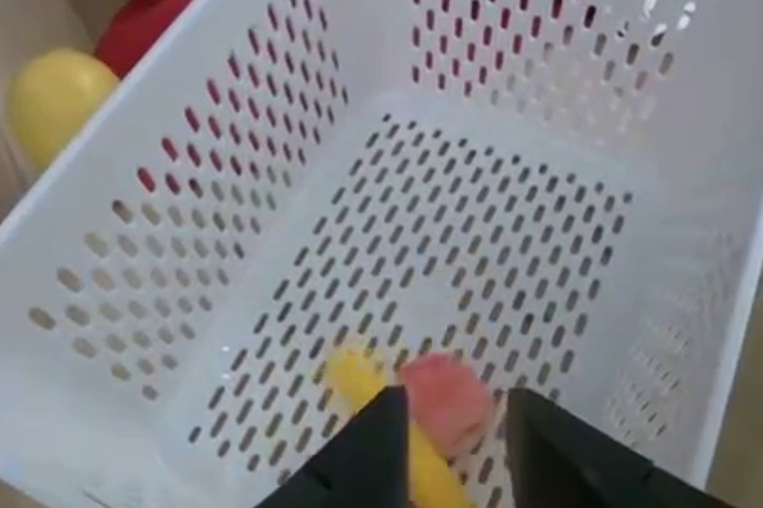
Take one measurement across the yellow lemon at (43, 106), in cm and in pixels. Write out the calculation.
Physical size: about 4.0 cm
Endpoints: (17, 138), (87, 56)
Size in the image = sqrt((87 - 17)^2 + (138 - 56)^2) = 108 px
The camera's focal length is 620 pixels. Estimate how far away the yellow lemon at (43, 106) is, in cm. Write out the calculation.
Distance = focal length * physical size / size in the image = 620 * 4.0 / 108 = 23.0 cm
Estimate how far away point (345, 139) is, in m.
0.242
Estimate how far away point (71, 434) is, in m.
0.150
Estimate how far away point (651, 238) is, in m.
0.216
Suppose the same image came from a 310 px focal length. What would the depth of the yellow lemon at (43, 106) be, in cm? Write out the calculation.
Distance = focal length * physical size / size in the image = 310 * 4.0 / 108 = 11.5 cm
